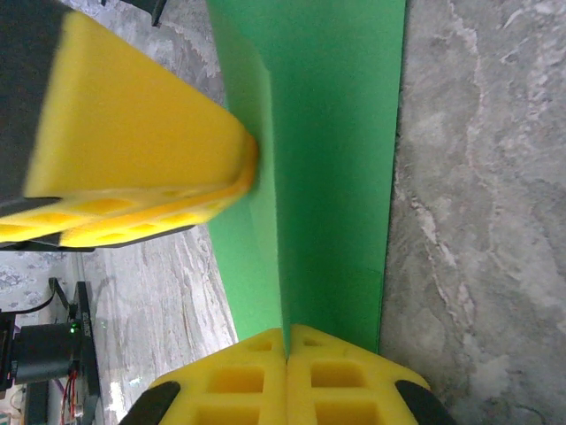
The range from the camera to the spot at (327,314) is 3.8 in.
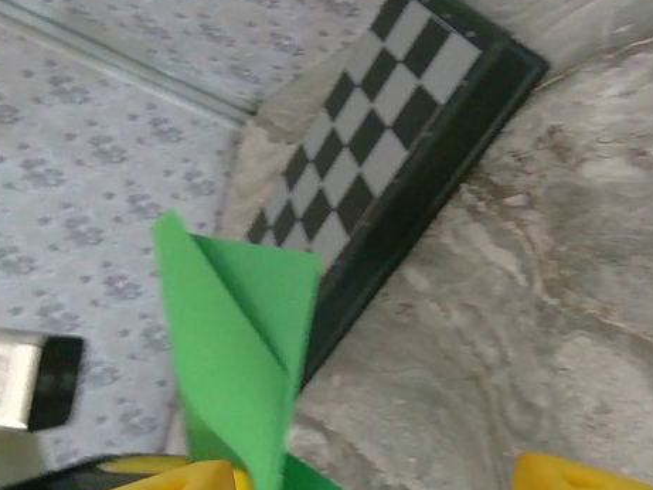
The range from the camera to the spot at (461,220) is 15.0 in.
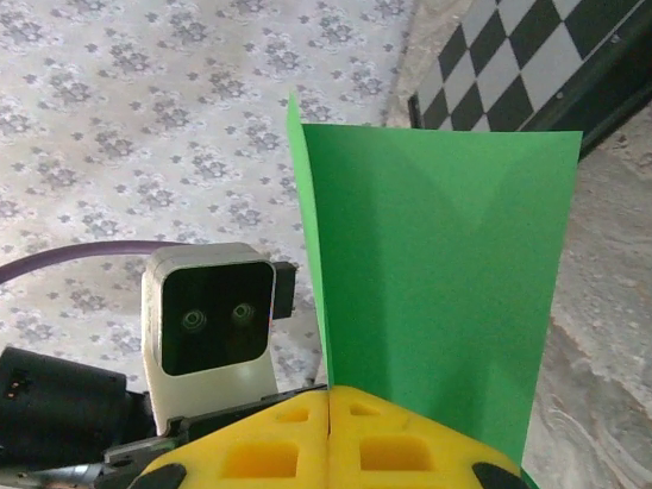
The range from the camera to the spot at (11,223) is 24.6 in.
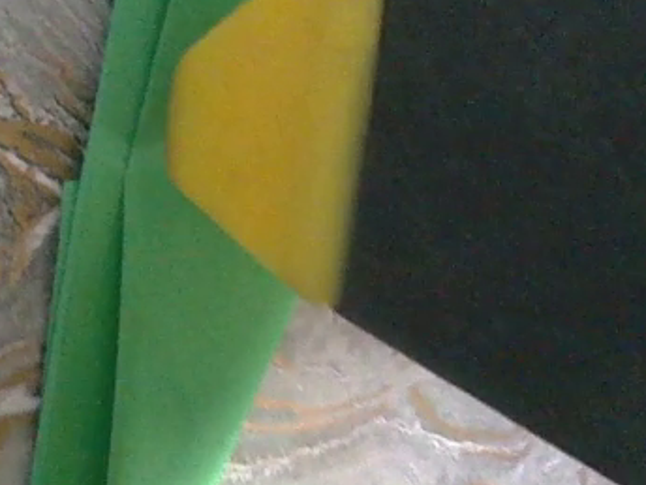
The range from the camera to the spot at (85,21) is 3.6 in.
